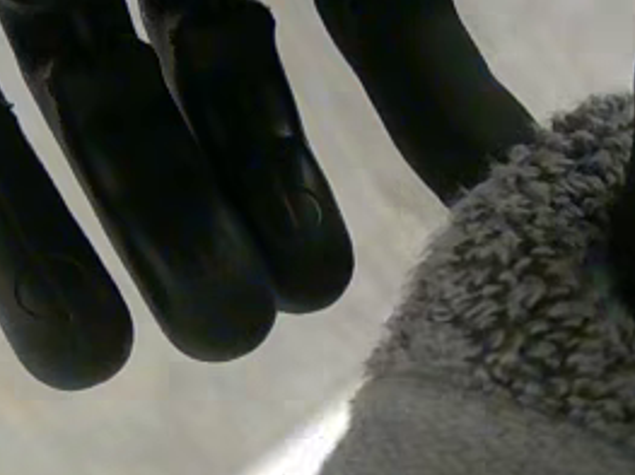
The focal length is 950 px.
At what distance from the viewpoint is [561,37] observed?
2.669 feet

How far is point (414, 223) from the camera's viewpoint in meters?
0.776

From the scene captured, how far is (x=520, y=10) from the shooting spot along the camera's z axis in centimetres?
79.9

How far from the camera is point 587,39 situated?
82.2 centimetres

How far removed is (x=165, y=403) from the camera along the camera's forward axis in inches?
28.02

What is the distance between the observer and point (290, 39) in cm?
73.5

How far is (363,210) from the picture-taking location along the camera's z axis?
0.760 meters

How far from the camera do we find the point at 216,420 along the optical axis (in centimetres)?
72.5

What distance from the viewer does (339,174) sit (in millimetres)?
752
